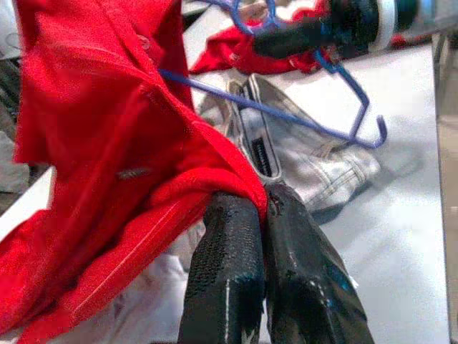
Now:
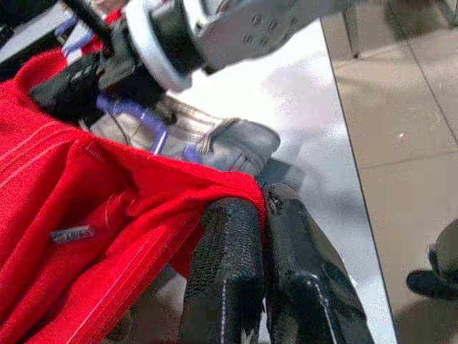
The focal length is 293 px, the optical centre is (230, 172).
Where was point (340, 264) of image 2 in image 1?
on the gripper
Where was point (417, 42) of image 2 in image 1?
out of view
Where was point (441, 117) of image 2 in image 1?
out of view
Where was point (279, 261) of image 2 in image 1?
on the gripper
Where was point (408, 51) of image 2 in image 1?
out of view
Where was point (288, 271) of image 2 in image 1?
on the gripper
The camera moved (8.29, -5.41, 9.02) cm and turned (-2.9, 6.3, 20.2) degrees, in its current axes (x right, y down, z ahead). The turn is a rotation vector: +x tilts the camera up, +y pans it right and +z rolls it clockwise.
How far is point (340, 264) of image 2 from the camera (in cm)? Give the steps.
Match in image 1: it moves with the camera, so can't triangulate
Depth ≈ 6.5 cm
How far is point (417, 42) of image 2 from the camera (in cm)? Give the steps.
Match in image 1: out of view, so can't triangulate
Depth ≈ 108.9 cm
